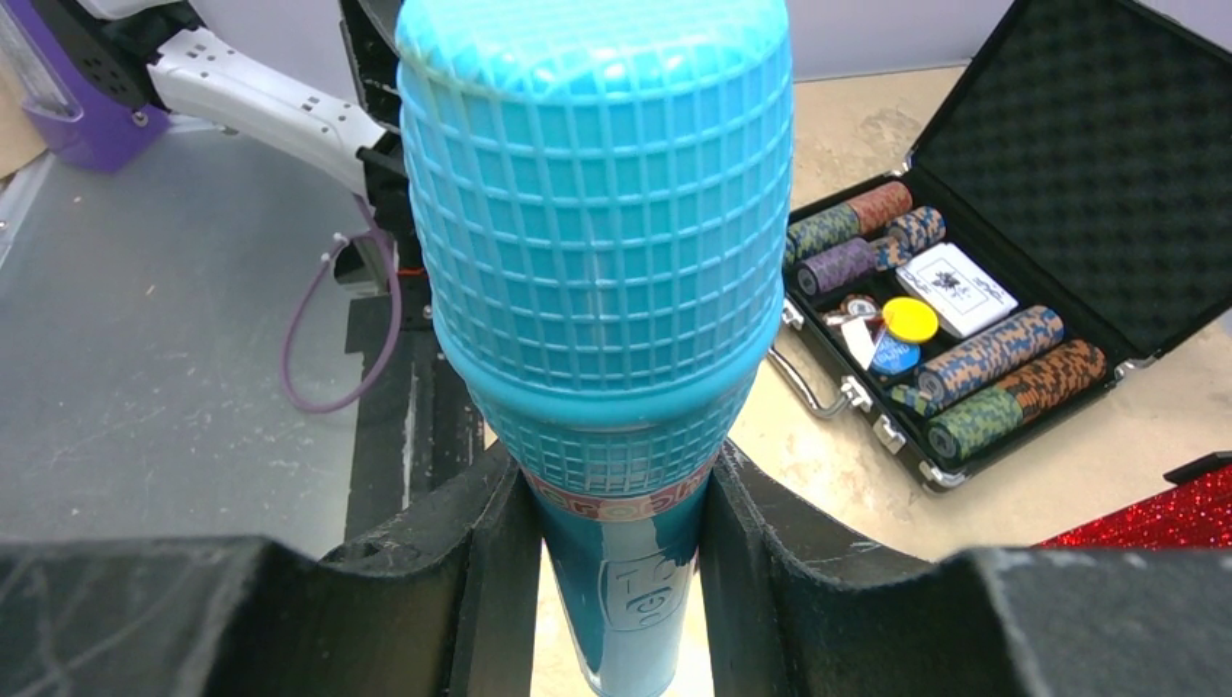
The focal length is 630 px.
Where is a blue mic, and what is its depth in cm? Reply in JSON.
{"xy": [594, 292], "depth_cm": 5.7}
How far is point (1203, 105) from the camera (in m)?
0.471
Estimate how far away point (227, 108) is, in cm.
53.4
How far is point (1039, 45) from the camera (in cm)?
55.0
